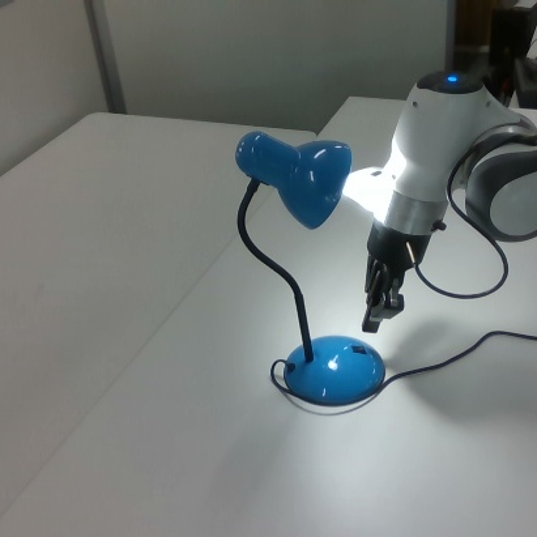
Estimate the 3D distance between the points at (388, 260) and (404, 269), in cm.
2.4
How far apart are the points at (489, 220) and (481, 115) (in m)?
0.125
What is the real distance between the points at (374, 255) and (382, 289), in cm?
4.9
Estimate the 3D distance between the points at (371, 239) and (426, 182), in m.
0.115
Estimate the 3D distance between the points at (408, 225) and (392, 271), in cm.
7.1
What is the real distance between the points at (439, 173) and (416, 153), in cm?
3.6
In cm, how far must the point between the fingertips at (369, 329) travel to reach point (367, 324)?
1.9
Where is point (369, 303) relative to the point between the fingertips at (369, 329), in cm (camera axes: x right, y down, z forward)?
-0.3, -3.5, -3.2
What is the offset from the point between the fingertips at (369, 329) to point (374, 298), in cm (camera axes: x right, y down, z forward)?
0.2, -4.2, -5.4
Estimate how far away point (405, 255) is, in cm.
96.8
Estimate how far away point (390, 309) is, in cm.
98.8
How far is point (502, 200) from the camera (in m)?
0.816
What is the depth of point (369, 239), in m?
0.994
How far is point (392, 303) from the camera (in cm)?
98.7
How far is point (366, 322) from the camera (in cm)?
106.9
